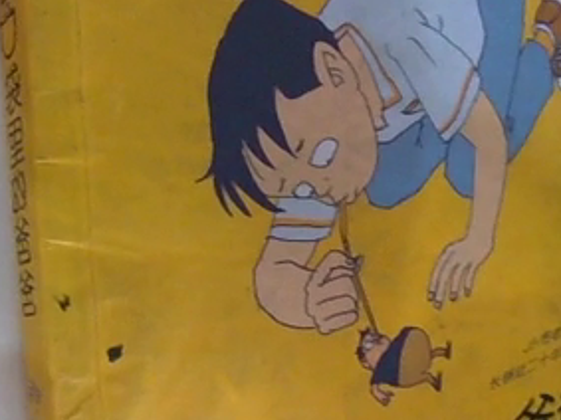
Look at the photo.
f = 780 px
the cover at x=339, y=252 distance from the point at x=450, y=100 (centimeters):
4
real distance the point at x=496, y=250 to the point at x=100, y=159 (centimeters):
9
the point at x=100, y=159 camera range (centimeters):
12
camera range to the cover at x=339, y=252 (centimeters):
14
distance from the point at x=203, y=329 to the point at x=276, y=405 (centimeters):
2
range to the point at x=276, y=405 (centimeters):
14
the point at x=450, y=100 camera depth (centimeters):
15
